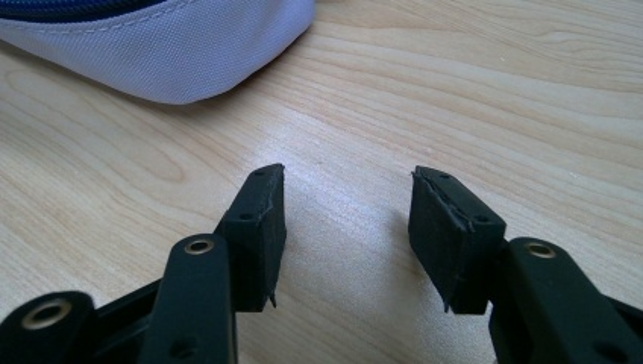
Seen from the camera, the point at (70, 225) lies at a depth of 10.8cm.
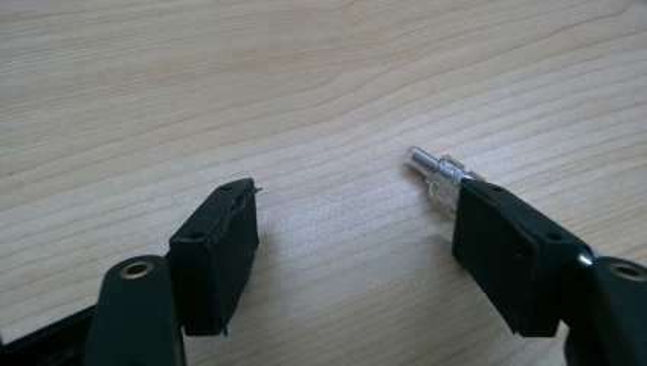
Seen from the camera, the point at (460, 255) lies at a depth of 10.1cm.
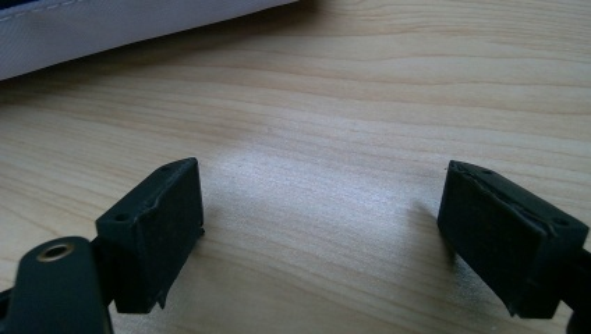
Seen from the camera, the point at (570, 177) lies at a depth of 10.8cm.
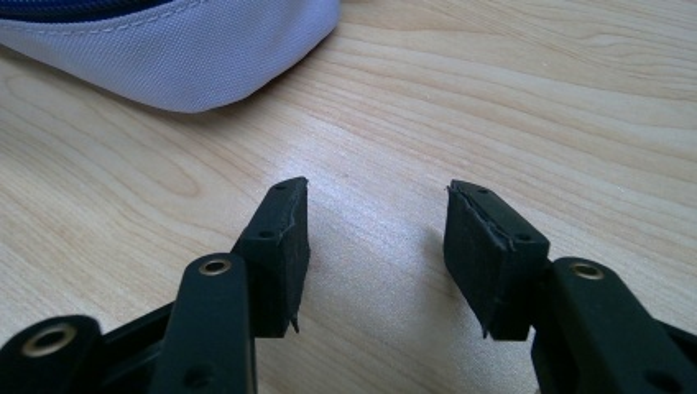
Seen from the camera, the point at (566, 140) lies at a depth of 13.1cm.
